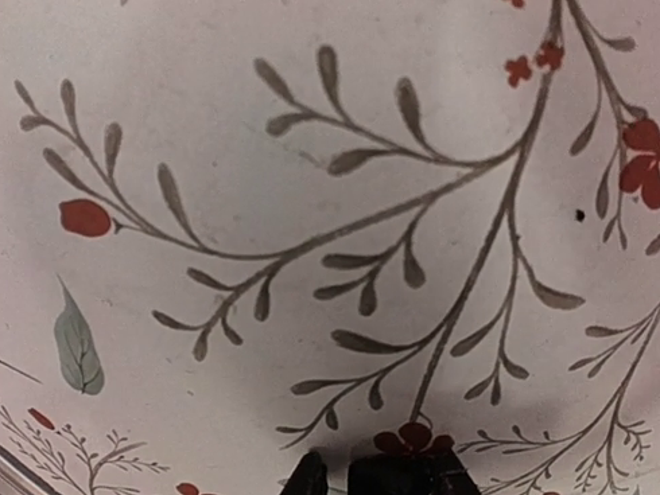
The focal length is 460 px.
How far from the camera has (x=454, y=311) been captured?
0.07m

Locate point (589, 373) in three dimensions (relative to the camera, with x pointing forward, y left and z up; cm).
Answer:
(7.6, -4.9, -2.5)

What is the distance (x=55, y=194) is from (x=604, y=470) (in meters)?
0.14

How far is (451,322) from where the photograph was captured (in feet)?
0.24

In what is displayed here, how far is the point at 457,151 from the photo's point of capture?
59mm

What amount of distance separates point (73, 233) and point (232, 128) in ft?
0.12

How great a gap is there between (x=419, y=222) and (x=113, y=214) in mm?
48

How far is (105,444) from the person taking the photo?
4.00 inches

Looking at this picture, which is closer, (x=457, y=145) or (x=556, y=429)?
(x=457, y=145)

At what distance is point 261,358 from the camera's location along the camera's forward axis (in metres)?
0.08

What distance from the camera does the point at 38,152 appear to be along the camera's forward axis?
0.210 feet

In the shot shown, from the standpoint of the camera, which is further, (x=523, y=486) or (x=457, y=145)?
(x=523, y=486)

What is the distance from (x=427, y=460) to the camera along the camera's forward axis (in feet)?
0.29

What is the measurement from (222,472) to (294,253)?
0.216ft

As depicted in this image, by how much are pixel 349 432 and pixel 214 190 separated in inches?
2.18

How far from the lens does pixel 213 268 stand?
71 mm

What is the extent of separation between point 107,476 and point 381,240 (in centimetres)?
10.8

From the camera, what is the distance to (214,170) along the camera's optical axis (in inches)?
2.49

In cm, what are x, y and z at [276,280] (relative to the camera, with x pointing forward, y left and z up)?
(7.1, 0.8, -0.5)

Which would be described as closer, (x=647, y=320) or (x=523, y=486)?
(x=647, y=320)

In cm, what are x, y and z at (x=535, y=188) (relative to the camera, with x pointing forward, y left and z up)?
(6.0, -2.9, 0.8)
